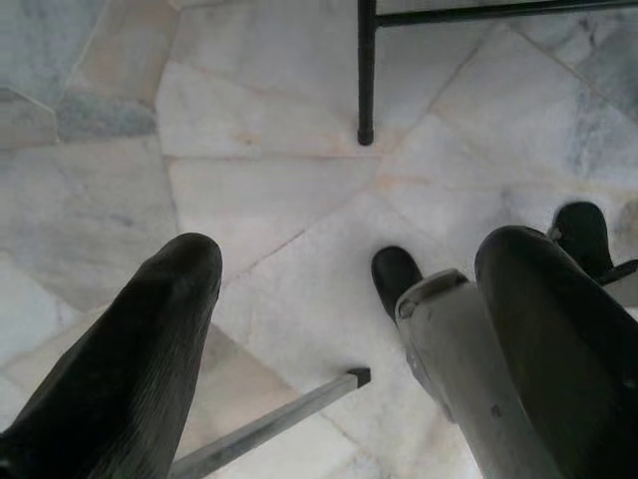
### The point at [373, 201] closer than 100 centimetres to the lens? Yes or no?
Yes.

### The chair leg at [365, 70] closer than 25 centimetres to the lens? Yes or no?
No.

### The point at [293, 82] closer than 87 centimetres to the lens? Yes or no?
Yes.

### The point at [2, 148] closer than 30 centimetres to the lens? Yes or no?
No.

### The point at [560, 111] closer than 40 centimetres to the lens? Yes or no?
No.

